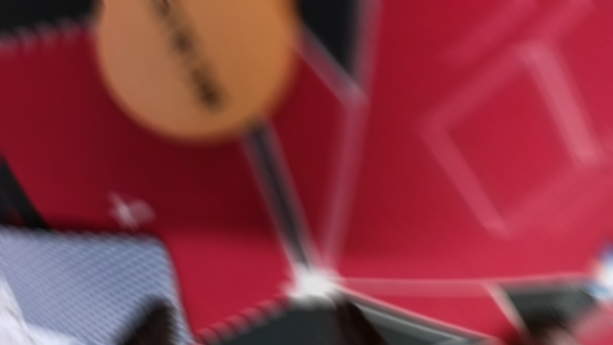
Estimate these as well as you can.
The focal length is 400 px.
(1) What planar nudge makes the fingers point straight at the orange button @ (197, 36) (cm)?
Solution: 1.3 centimetres to the left; 6.5 centimetres up
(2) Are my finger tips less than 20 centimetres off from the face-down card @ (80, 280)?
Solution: yes
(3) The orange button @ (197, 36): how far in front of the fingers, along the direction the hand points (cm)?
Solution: about 2.7 centimetres
